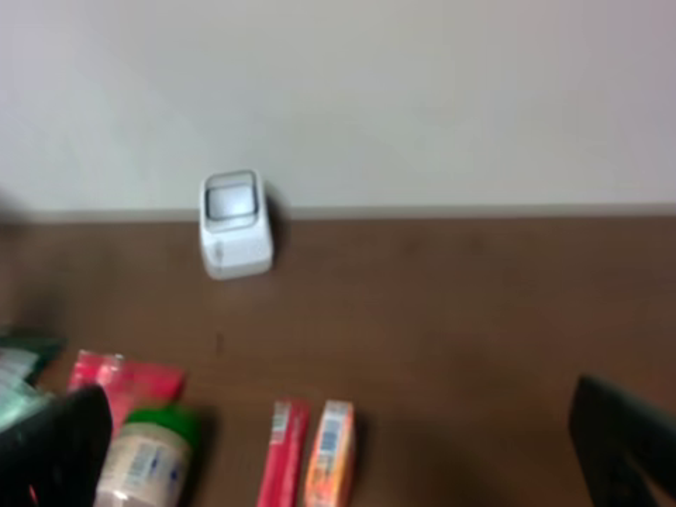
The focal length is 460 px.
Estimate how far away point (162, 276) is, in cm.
62.5
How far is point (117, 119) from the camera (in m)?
0.659
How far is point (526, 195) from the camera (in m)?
0.671
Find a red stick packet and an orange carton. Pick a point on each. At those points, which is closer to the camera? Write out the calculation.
Red stick packet: at (290, 410), depth ≈ 42.8 cm
Orange carton: at (328, 479), depth ≈ 33.3 cm
Comparison: 33.3 < 42.8
Closer: orange carton
